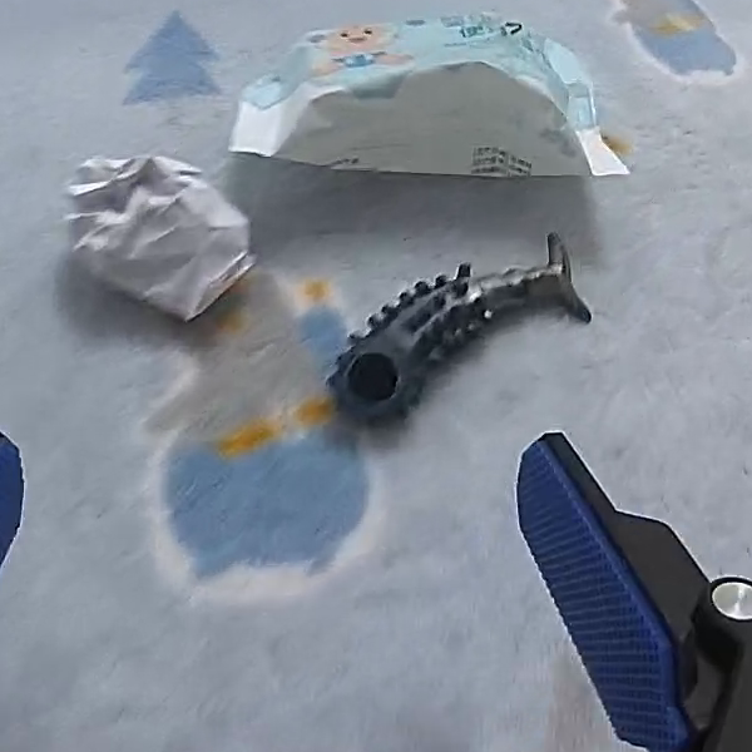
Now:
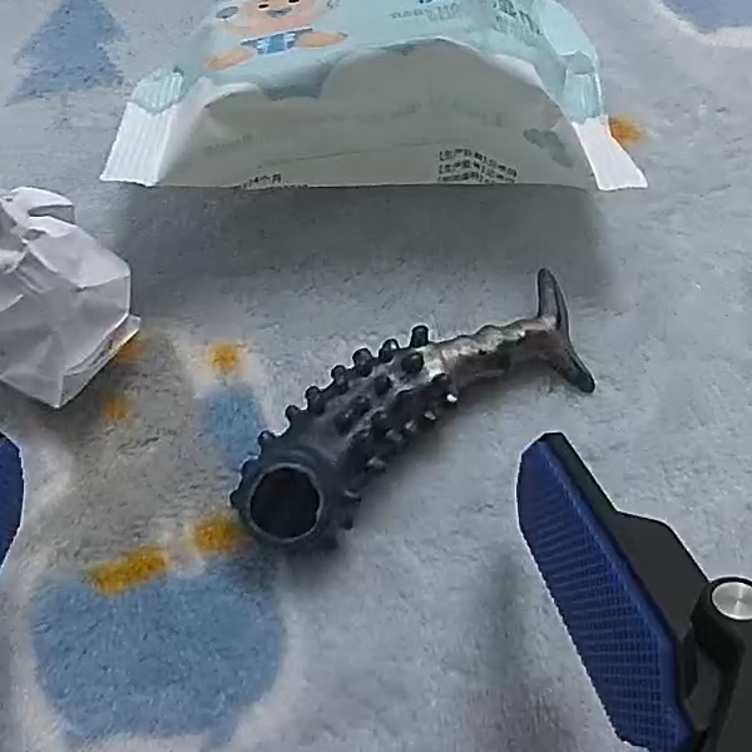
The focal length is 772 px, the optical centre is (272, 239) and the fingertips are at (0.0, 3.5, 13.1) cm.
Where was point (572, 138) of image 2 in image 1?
[574, 138]
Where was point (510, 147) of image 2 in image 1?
[528, 143]
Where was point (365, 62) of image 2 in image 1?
[427, 75]
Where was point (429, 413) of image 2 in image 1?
[471, 325]
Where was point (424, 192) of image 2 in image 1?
[461, 180]
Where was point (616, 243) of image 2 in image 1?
[606, 221]
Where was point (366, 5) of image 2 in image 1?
[424, 37]
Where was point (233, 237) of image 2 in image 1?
[319, 206]
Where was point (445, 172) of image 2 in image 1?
[477, 165]
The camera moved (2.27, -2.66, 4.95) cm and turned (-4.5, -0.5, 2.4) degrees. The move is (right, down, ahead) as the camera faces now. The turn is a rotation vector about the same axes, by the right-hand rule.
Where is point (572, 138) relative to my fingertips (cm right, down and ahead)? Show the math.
Match in image 1: (574, 138)
Lens distortion: large, but it has little effect on this depth
With the camera's turn undone = (574, 138) rotated by (4.5, 0.5, -2.4) degrees = (580, 62)
Parallax in y = 62 - 138 = -76 px
Pixels from centre = 62 - 239 = -177 px
Depth = (focal length * move down - pixels from centre * move ahead) / parallax = (772 * (-2.66) - (-177) * 4.95) / (-76) = (-2053.52 - (-876.15)) / (-76) = -1177.37 / (-76) = 15.5 cm
Right of the camera ≈ 6.4 cm
Down from the camera ≈ -2.1 cm
Offset = (right, down, depth) - fingertips = (6.4, -2.1, 15.5) - (0.0, 3.5, 13.1) = (6.4, -5.6, 2.4) cm
Would closing now pinch that exact spot? no
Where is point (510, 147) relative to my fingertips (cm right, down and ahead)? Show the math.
Match in image 1: (528, 143)
Lens distortion: small
With the camera's turn undone = (528, 143) rotated by (4.5, 0.5, -2.4) degrees = (533, 69)
Parallax in y = 69 - 147 = -78 px
Pixels from centre = 69 - 239 = -170 px
Depth = (focal length * move down - pixels from centre * move ahead) / parallax = (772 * (-2.66) - (-170) * 4.95) / (-78) = (-2053.52 - (-841.5)) / (-78) = -1212.02 / (-78) = 15.5 cm
Right of the camera ≈ 5.0 cm
Down from the camera ≈ -1.9 cm
Offset = (right, down, depth) - fingertips = (5.0, -1.9, 15.5) - (0.0, 3.5, 13.1) = (5.0, -5.4, 2.4) cm
Would closing now pinch that exact spot? no
